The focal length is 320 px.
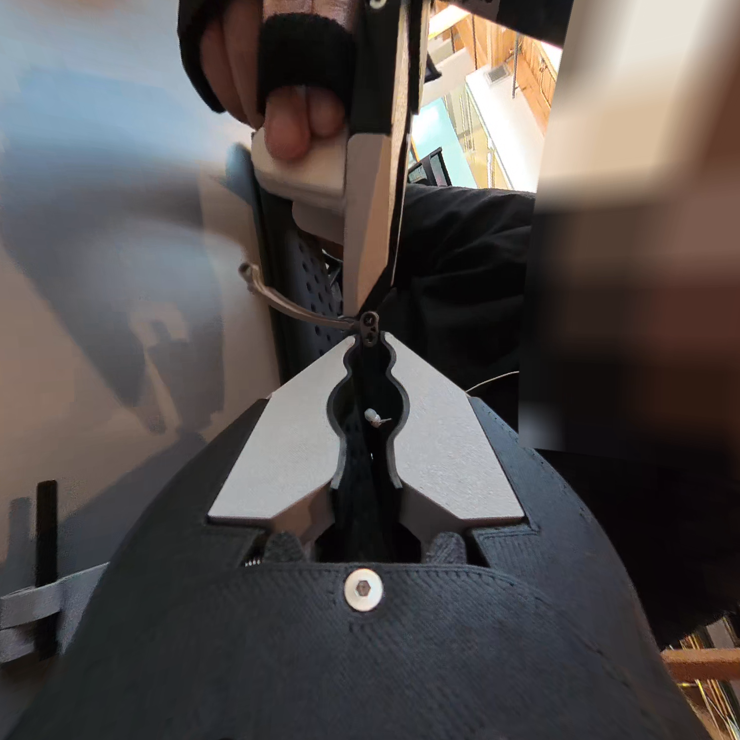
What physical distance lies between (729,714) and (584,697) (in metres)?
6.40

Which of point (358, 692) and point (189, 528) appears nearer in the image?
point (358, 692)

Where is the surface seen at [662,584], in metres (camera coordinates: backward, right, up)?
(-0.258, 0.236, -0.173)

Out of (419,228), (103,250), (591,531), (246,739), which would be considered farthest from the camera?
(419,228)

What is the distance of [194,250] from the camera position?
0.21 metres

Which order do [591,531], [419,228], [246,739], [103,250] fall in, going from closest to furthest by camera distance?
[246,739]
[591,531]
[103,250]
[419,228]

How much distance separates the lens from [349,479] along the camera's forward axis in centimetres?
25.4

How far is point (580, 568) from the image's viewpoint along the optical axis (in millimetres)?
56

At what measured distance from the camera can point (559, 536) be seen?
0.200ft

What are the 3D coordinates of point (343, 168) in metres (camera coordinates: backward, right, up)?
(-0.120, -0.010, 0.075)

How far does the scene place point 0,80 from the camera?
0.13 metres

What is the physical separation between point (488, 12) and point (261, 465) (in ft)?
0.73

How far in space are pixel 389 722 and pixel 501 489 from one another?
0.04m

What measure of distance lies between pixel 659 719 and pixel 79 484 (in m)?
0.16

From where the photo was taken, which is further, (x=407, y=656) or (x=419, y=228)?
(x=419, y=228)

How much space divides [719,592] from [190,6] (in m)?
0.49

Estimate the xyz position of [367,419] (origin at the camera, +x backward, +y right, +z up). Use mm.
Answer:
(-339, -2, -52)

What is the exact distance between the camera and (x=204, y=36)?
0.14 m

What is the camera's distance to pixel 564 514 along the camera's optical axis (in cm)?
6.4

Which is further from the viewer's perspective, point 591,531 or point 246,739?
point 591,531

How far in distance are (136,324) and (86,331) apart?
0.074 ft

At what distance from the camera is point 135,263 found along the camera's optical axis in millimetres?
164

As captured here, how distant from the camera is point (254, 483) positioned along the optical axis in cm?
7.2
